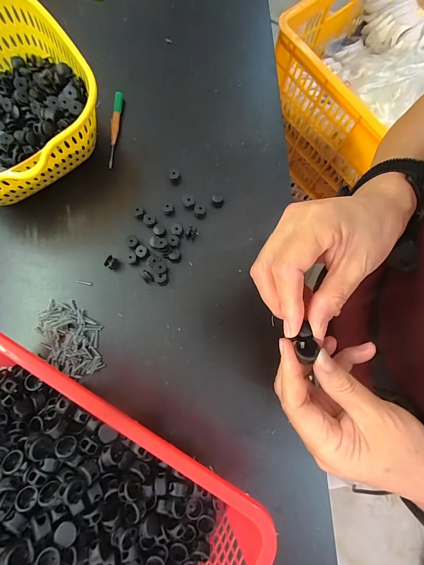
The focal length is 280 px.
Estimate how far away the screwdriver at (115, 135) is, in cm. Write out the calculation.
Opposite edges: (120, 92), (109, 168)
True span across the line of sight ≈ 9.4 cm
Span in pixels = sqrt((120 - 109)^2 + (168 - 92)^2) = 77 px
Distance = focal length * true span / span in pixels = 280 * 9.4 / 77 = 34.2 cm
